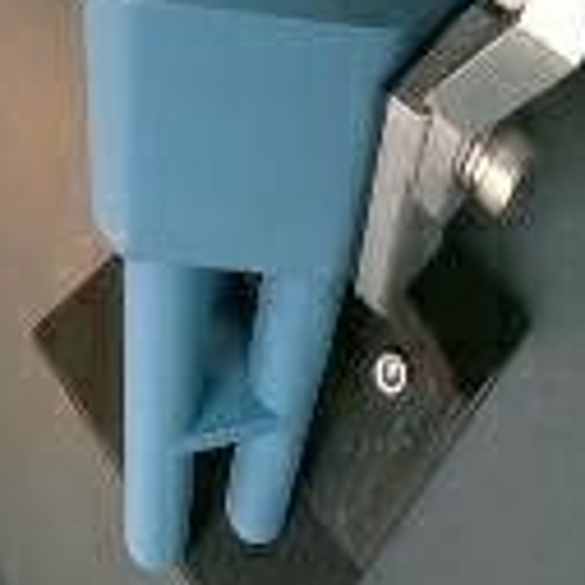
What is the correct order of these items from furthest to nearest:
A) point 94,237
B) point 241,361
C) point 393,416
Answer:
1. point 94,237
2. point 393,416
3. point 241,361

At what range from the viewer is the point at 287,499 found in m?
0.215

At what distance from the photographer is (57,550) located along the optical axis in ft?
0.977

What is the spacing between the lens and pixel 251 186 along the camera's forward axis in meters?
0.128

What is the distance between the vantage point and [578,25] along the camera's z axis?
0.095 meters

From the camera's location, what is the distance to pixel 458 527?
22.0 centimetres

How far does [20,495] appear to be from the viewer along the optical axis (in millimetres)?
306

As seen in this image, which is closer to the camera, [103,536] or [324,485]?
[324,485]

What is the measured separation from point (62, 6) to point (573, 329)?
20.3 cm

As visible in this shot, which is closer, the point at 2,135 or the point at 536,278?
the point at 536,278

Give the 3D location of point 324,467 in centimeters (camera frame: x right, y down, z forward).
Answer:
(1.0, 4.2, 23.1)

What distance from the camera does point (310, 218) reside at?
13.3 cm

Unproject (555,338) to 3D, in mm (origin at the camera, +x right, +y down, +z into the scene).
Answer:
(71, 9, 204)

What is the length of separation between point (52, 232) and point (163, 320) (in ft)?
0.482

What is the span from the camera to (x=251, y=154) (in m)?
0.124

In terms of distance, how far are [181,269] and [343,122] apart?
4.6cm

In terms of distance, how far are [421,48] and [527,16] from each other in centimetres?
2.3

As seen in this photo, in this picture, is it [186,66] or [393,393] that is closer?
[186,66]

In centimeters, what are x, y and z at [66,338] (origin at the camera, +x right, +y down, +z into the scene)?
(-7.8, 1.2, 24.4)

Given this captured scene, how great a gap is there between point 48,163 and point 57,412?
0.077 m

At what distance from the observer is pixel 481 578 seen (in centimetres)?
21.8

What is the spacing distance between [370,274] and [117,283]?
0.141 meters

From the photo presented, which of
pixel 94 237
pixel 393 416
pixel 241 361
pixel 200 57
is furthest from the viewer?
pixel 94 237
